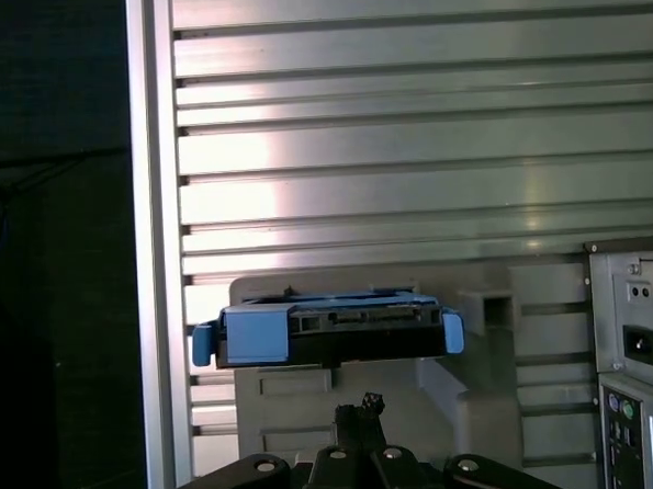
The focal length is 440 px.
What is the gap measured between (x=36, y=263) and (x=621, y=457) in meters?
1.311

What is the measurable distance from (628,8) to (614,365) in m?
0.286

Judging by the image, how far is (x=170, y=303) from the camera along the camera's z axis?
34.4cm

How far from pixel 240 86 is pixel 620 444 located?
1.293 ft

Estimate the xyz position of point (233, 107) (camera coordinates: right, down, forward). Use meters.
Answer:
(-0.075, -0.110, 0.351)

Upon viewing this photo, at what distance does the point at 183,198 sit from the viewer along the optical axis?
349 millimetres

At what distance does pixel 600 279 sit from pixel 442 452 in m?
0.181

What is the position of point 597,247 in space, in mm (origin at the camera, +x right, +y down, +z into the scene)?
(202, 2, 319)

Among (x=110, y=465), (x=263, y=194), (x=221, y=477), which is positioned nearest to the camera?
(x=221, y=477)

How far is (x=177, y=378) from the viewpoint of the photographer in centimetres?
34.1

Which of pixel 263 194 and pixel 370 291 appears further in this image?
pixel 263 194

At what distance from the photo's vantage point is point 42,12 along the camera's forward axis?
1213 mm

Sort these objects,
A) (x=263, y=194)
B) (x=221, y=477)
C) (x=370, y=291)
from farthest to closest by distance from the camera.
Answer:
(x=263, y=194), (x=370, y=291), (x=221, y=477)

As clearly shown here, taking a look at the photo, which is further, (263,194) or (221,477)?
(263,194)

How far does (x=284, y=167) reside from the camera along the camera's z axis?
34.8 centimetres

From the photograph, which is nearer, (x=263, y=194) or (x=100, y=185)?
(x=263, y=194)

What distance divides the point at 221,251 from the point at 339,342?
186mm

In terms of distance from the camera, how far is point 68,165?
1.085 meters

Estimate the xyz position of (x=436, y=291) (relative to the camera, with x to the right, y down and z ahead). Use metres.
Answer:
(0.085, 0.036, 0.337)

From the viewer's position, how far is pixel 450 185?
34.5 centimetres

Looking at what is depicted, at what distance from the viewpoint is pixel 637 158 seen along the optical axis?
0.345 meters

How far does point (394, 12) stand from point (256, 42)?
0.374 ft

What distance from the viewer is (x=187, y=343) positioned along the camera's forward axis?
34.4cm
